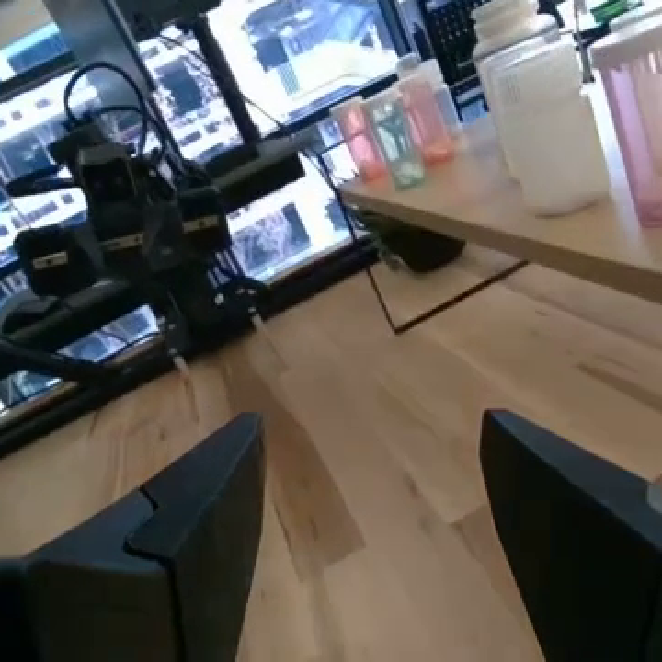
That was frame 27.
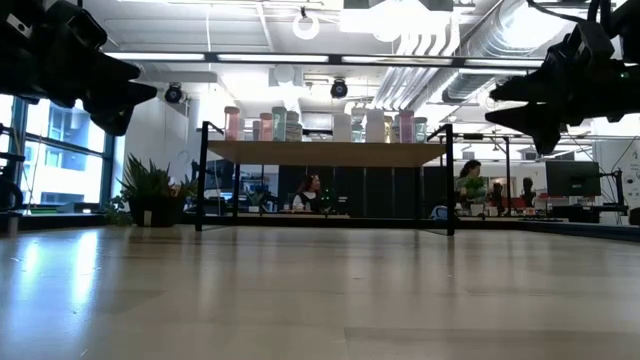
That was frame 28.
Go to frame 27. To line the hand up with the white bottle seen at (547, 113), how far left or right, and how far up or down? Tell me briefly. Slide 7.2 cm to the right and 5.5 cm up.
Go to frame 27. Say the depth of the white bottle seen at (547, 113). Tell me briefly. Roughly 22.5 cm.
